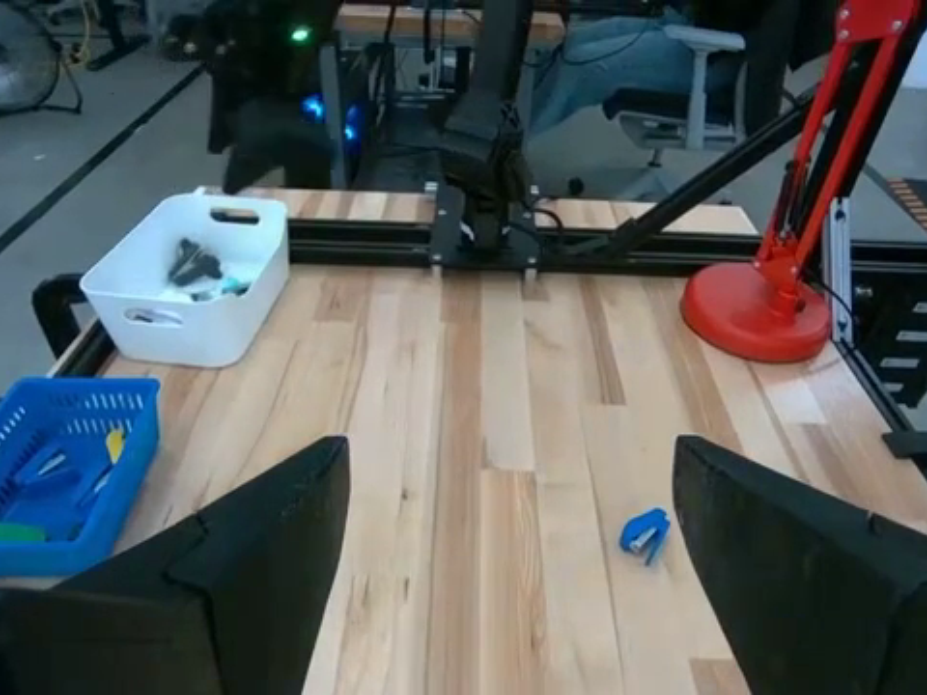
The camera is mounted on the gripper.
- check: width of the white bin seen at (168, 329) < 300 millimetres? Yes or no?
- Yes.
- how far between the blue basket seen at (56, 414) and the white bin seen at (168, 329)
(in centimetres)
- 11.2 centimetres.
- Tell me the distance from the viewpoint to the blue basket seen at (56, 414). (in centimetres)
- 50.0 centimetres.
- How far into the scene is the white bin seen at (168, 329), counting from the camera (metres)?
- 0.559 metres.
